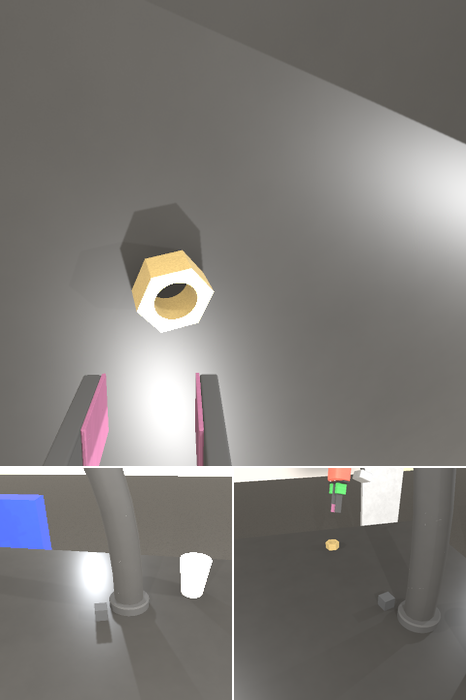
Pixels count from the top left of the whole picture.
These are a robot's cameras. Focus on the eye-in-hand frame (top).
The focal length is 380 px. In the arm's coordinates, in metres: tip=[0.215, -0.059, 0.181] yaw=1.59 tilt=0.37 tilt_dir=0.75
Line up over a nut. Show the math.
Nut: at (177, 305)
Where the gripper would land: (116, 243)
Offset right in the image ≈ 0.031 m
Offset up in the image ≈ -0.042 m
Image right, in the arm's axes = (cos(yaw), sin(yaw)) = (cos(1.59), sin(1.59)) = (-0.019, 1.000)
Image up, in the arm's axes = (-sin(yaw), cos(yaw)) = (-1.000, -0.019)
Move = offset right * image right + offset up * image up = 0.031 * (-0.019, 1.000) + (-0.042) * (-1.000, -0.019) = (0.041, 0.032) m
New position = tip + move = (0.215, -0.059) + (0.041, 0.032) = (0.256, -0.027) m
Length of the move = sqrt(0.041^2 + 0.032^2) = 0.052 m
Lined up before moving (within 0.02 m)? 0.052 >= 0.02, so no
